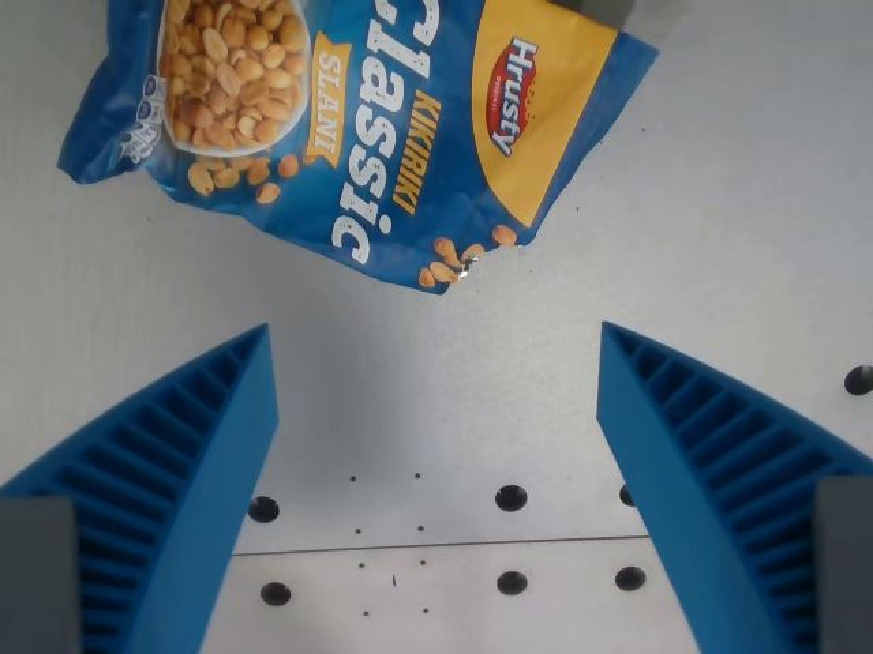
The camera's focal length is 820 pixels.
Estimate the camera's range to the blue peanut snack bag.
Somewhere near 36.6 cm.
